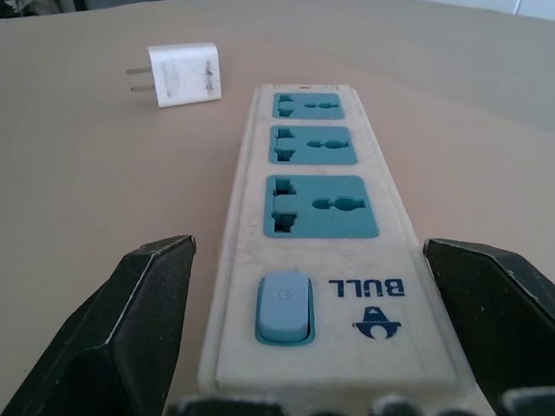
Please identify which of pixel (433, 262) and pixel (432, 365) is nearest the camera.
(A) pixel (433, 262)
(B) pixel (432, 365)
=> B
Please identify which of pixel (145, 302) and pixel (349, 236) is nearest the camera.
(A) pixel (145, 302)
(B) pixel (349, 236)
=> A
Please identify which of pixel (324, 166) and pixel (344, 340) is nearest the camera.
(A) pixel (324, 166)
(B) pixel (344, 340)
=> B
How much is the distance from pixel (349, 236) to pixel (324, 166)?
(A) 16.5 centimetres
(B) 3.8 centimetres
(C) 10.1 centimetres
(D) 6.2 centimetres
=> B
What's the camera depth reading for pixel (375, 389)?
(A) 14.1 centimetres
(B) 7.1 centimetres
=> B
Estimate the true distance between pixel (433, 262) and pixel (145, 302).
(A) 6.8 centimetres
(B) 4.0 centimetres
=> A
